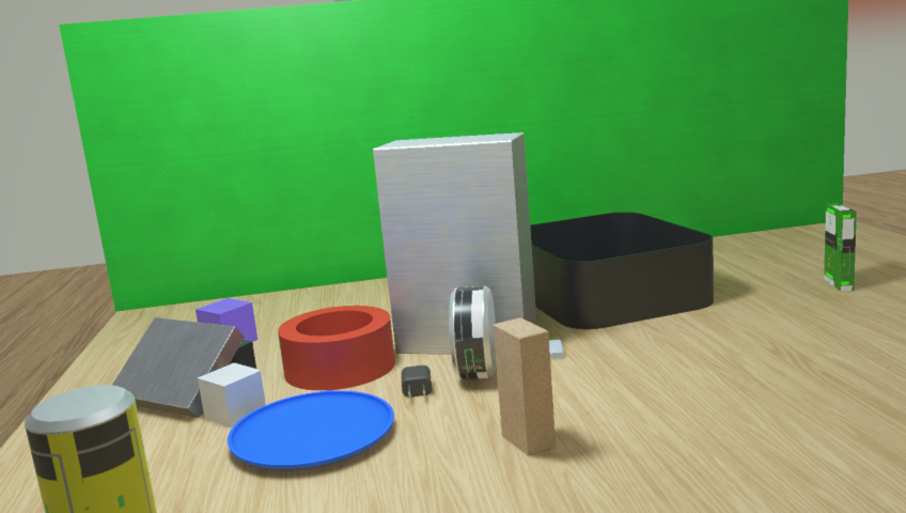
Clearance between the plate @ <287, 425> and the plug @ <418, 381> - 2.3 cm
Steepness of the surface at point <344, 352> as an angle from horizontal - 90 degrees
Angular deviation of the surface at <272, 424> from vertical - 89 degrees
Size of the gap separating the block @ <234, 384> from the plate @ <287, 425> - 1.1 cm
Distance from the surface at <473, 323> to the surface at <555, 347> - 11.9 cm
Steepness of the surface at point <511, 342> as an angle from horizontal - 90 degrees
